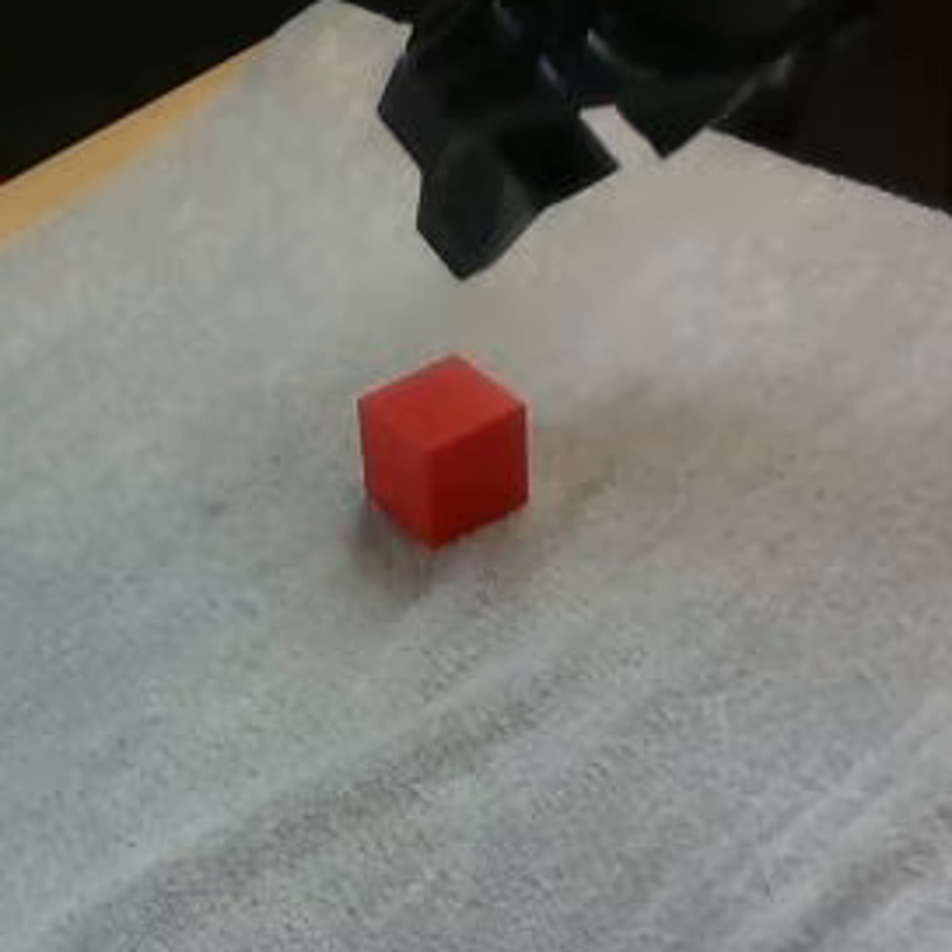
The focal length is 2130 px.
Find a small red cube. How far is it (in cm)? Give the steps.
Position in the image: (446, 428)
Edges: (369, 487), (527, 413)
Size in the image = sqrt((527 - 369)**2 + (487 - 413)**2) = 174 px
True size ~ 5.3 cm
Depth = focal length * true size / size in the image = 2130 * 5.3 / 174 = 64.9 cm
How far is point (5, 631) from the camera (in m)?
0.64
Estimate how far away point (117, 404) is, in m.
0.70
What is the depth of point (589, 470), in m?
0.65
